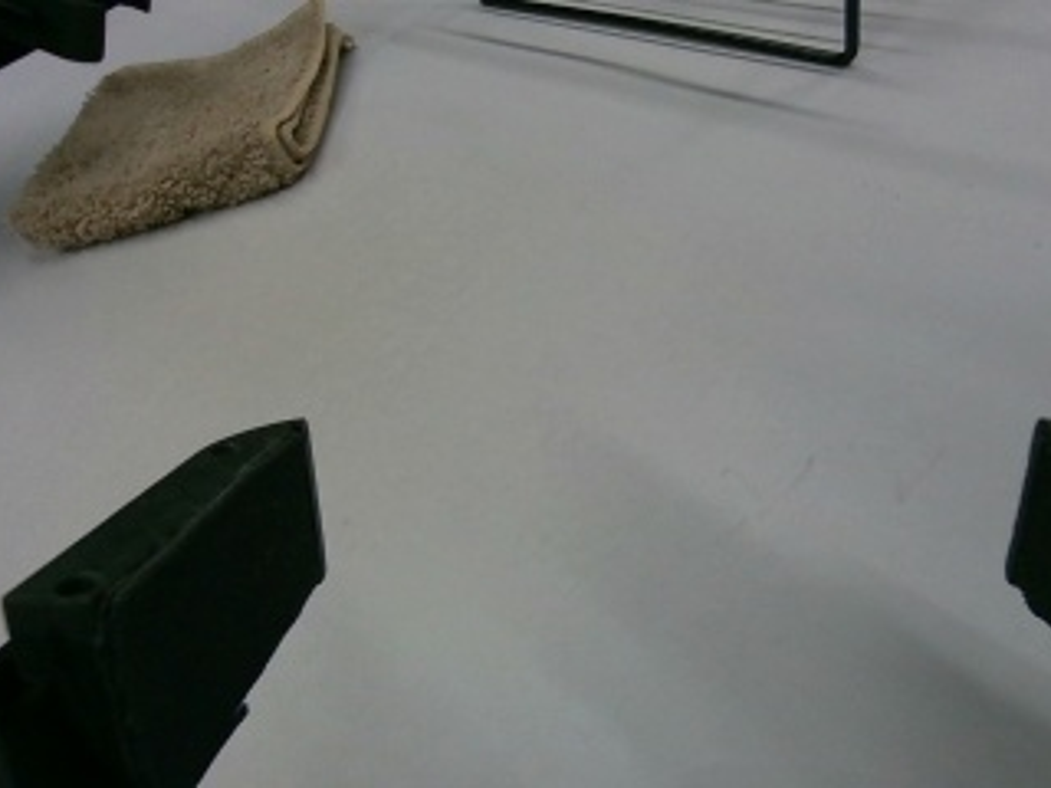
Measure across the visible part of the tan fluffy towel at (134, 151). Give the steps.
Actual span ≈ 13.8 cm
Opposite edges: (25, 191), (334, 81)
Span in pixels = √((334 - 25)² + (191 - 81)²) = 328 px
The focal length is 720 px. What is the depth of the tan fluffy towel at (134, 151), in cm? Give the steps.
Depth = focal length · actual span / span in pixels = 720 · 13.8 / 328 = 30.3 cm
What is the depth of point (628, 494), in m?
0.154
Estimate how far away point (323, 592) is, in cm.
15.9
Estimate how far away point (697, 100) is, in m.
0.242
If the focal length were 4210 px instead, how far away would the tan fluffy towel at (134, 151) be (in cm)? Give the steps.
Depth = focal length · actual span / span in pixels = 4210 · 13.8 / 328 = 177.1 cm
